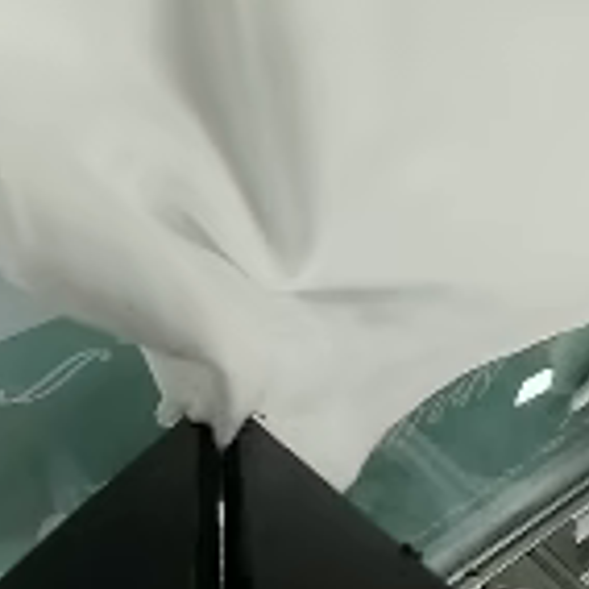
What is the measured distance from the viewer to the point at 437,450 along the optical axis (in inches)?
17.17

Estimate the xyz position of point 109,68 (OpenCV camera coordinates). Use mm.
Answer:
(-38, -46, 202)

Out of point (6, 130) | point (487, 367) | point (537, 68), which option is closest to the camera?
point (6, 130)

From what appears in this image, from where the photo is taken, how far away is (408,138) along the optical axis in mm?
283

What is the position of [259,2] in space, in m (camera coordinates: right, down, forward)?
(-0.008, -0.063, 0.214)

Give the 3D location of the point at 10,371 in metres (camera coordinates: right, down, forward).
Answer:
(-0.068, 0.018, 0.235)

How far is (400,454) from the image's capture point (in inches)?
16.31

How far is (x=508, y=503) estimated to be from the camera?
546 millimetres

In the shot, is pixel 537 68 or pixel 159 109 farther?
pixel 537 68

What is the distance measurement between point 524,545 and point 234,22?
1.443ft

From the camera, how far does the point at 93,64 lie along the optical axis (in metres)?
0.198

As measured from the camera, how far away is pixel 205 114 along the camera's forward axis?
22.4cm

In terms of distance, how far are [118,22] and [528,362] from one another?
293 mm

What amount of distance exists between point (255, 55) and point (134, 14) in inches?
1.30

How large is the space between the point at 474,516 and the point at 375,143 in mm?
304

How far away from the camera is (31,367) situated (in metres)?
0.239

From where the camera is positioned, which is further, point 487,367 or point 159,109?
point 487,367

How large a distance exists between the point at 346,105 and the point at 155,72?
0.196 feet

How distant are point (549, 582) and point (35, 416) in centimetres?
40.1

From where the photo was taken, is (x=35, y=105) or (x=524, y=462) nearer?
(x=35, y=105)

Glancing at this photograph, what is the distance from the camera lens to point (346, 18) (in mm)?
236

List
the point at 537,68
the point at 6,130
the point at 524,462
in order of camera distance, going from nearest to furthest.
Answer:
the point at 6,130
the point at 537,68
the point at 524,462

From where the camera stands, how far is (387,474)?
418 millimetres
